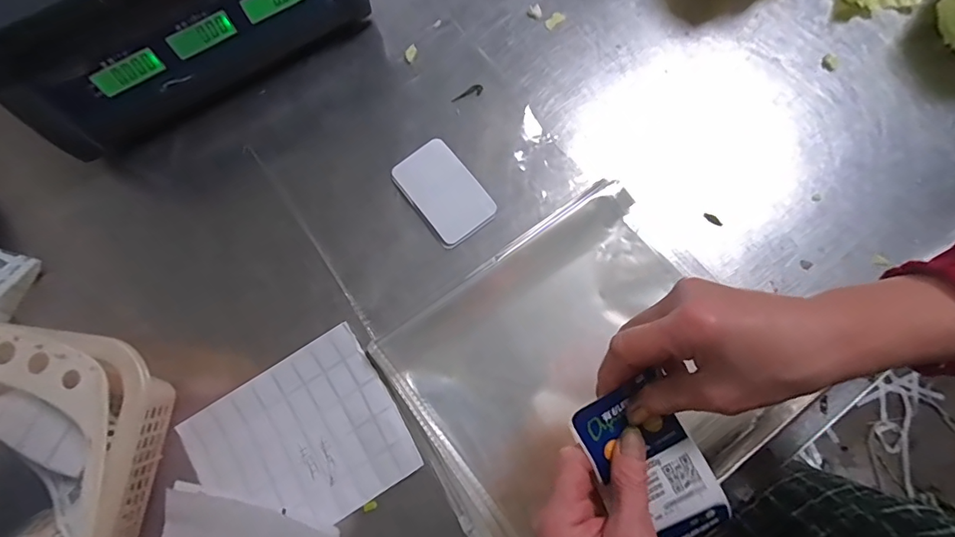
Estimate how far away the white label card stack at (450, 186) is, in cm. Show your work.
Edges: (412, 152), (476, 231)
True span: about 9.7 cm
Apparent span = sqrt((476 - 412)^2 + (231 - 152)^2) = 102 px
Focal length: about 470 px
Distance = focal length * true span / apparent span = 470 * 9.7 / 102 = 44.7 cm
